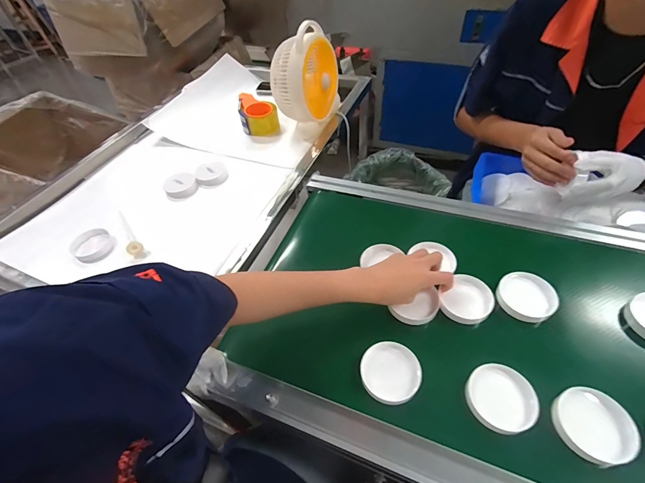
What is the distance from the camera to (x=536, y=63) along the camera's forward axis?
0.67 m

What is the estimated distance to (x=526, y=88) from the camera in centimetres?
87.2

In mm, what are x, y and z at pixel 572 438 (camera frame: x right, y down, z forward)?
(287, 227, 372)

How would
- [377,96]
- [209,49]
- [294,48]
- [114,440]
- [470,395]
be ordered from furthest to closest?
[377,96] → [209,49] → [294,48] → [470,395] → [114,440]

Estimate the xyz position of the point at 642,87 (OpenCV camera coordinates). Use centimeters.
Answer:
(59.1, -28.5, 60.0)

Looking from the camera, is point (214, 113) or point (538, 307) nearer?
point (538, 307)

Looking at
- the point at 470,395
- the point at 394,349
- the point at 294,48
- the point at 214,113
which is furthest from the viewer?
the point at 214,113

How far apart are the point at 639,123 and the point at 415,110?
1.25 metres

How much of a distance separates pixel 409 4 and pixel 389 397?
1.57 metres

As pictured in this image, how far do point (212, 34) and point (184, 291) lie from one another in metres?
1.75

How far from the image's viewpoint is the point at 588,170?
0.54m

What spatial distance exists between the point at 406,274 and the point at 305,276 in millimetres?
145

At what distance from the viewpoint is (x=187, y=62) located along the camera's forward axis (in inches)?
57.96

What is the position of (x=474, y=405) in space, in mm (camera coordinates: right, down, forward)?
(188, 203, 401)

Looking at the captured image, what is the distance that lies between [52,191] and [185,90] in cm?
51.1

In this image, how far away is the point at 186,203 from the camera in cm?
79.2

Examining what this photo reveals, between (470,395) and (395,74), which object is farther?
(395,74)

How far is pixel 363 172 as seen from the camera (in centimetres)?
121.3

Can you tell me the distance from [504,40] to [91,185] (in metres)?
1.04

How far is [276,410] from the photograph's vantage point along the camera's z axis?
1.407 ft

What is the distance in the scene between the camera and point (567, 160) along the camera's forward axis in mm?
593

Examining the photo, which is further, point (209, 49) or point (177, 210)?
point (209, 49)

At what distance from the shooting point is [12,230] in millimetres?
723
